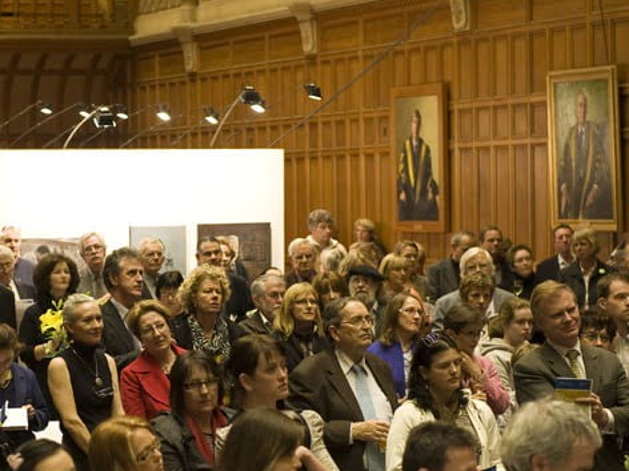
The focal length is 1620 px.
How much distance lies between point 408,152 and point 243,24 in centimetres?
361

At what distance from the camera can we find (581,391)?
6428mm

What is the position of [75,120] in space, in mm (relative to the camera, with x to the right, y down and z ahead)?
(-3388, -1636, 22861)

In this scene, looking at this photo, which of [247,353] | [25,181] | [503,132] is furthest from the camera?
[503,132]

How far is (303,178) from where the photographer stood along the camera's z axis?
1846cm

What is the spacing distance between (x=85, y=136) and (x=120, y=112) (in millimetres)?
7943

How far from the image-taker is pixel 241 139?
19.6 metres

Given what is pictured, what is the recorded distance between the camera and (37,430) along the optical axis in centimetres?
691

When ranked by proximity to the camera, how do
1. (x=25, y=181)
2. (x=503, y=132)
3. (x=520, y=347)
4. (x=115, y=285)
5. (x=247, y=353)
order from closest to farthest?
(x=247, y=353) < (x=520, y=347) < (x=115, y=285) < (x=25, y=181) < (x=503, y=132)

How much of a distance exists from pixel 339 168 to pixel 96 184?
6.22 metres

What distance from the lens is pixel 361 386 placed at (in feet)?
21.9

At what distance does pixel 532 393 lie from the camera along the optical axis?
22.1 feet

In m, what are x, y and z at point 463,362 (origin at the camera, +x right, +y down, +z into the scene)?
(0.58, 0.50, 6.38)

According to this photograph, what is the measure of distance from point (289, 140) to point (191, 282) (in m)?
10.6

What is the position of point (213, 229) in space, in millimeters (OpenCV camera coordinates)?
(-772, -46, 12453)

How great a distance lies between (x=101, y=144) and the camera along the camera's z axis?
75.7 feet

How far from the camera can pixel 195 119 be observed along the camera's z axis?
20.5 metres

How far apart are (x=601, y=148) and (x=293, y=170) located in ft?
18.2

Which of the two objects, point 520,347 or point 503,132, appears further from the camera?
point 503,132

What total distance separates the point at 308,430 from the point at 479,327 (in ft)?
3.78

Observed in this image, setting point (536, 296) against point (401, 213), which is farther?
point (401, 213)

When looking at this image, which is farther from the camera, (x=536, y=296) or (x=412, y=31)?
(x=412, y=31)

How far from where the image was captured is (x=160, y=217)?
39.8 ft
